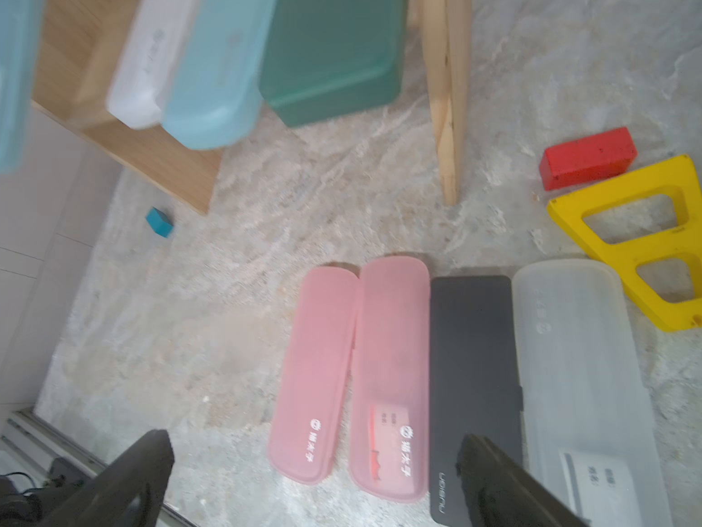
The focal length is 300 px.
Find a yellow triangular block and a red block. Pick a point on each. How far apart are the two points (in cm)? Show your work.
Yellow triangular block: pixel (653, 248), depth ≈ 24.6 cm
Red block: pixel (587, 157), depth ≈ 26.9 cm
Difference in the image plane ≈ 8.2 cm
Depth difference = 26.9 − 24.6 = 2.3 cm
Distance = √(difference in the image plane² + depth difference²) = √(8.2² + 2.3²) = 8.5 cm
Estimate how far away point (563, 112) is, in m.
0.312
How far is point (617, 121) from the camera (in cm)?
28.9
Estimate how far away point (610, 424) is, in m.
0.233
